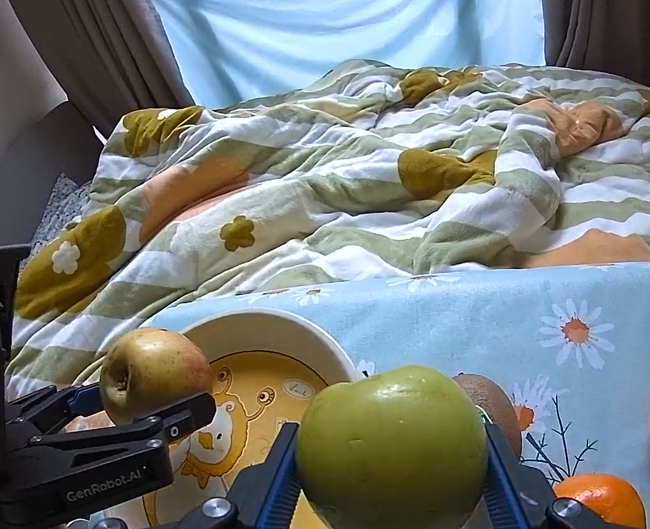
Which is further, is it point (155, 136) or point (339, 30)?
point (339, 30)

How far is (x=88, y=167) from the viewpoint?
126.8 centimetres

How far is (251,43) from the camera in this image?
125.3 centimetres

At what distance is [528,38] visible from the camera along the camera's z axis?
1077 millimetres

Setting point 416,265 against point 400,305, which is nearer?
point 400,305

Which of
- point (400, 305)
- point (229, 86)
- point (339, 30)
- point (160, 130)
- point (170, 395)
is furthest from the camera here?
point (229, 86)

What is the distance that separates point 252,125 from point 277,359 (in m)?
0.66

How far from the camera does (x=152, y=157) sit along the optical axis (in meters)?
0.90

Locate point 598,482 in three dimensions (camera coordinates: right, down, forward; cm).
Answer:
(11.9, 9.2, 11.6)

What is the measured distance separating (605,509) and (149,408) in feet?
0.74

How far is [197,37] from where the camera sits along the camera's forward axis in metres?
1.24

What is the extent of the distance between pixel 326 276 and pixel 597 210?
0.44 m

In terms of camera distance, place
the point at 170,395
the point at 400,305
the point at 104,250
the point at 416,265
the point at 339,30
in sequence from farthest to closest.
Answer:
the point at 339,30 > the point at 104,250 > the point at 416,265 > the point at 400,305 > the point at 170,395

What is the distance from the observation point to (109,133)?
51.85 inches

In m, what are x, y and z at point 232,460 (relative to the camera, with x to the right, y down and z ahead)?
(-0.063, 0.120, 0.217)

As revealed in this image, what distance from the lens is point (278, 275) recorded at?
55.1 cm

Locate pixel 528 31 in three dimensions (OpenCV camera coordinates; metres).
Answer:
(0.660, -0.882, 1.061)

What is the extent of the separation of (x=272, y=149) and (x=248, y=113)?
0.19m

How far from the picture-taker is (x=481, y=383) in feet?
0.58

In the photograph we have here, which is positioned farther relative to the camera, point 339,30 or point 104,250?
point 339,30

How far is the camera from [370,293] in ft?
0.94

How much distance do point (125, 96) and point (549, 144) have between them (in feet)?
4.38

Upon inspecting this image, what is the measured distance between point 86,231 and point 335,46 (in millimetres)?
1006
